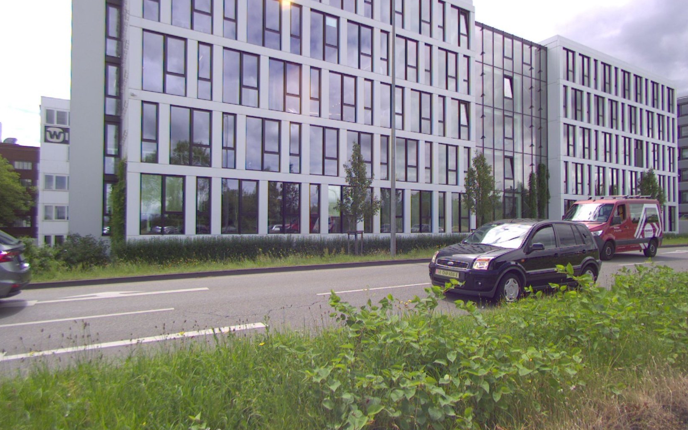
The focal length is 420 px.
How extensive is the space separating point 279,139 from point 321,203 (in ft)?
15.0

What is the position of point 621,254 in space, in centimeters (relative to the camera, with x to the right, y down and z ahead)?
(1092, 150, 1649)

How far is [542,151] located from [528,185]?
419 cm

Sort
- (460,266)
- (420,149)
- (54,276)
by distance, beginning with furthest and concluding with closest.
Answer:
(420,149) > (460,266) > (54,276)

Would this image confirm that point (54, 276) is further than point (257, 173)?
No

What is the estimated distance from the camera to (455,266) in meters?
8.41

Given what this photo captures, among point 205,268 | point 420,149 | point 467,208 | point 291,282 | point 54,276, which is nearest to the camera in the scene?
point 54,276

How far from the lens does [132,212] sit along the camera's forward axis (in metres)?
20.4

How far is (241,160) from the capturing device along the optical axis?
23276 millimetres

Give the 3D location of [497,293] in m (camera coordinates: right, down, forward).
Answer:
(2.97, 1.47, 8.08)

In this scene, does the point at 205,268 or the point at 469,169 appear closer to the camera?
the point at 205,268

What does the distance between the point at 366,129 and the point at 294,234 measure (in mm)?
8542

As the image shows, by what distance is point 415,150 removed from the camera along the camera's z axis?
99.4 feet

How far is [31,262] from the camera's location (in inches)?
257

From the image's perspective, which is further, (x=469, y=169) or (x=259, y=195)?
(x=469, y=169)

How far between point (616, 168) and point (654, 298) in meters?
47.9

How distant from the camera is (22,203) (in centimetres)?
7797

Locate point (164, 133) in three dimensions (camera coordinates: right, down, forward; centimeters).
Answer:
(-920, -399, 2118)

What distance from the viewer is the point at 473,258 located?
811cm

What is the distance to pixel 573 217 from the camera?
55.9 feet

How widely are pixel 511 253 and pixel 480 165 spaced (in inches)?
819

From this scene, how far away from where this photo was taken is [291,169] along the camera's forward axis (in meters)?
25.0

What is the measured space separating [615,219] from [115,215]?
74.1ft
